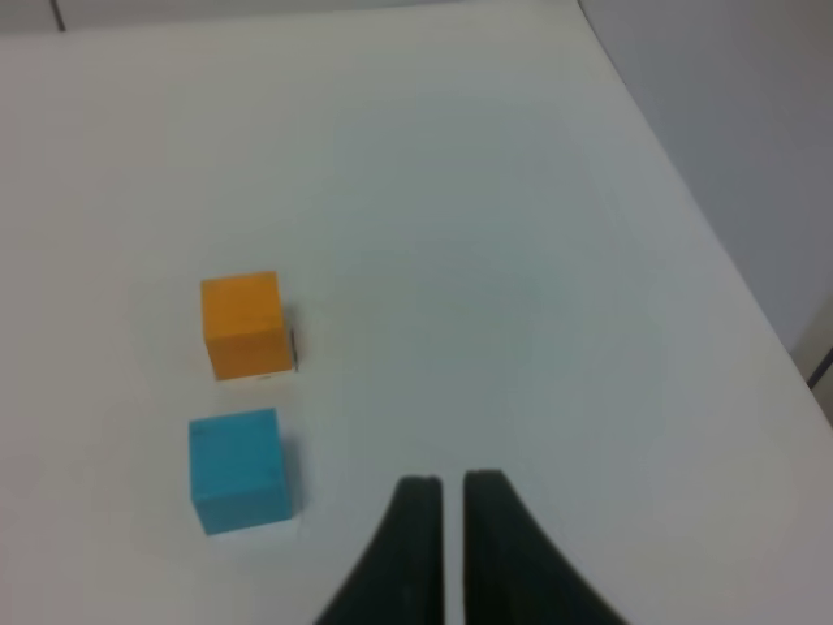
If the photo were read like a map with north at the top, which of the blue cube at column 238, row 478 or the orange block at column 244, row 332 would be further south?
The blue cube
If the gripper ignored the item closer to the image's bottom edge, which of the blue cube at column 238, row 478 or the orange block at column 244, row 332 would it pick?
The orange block
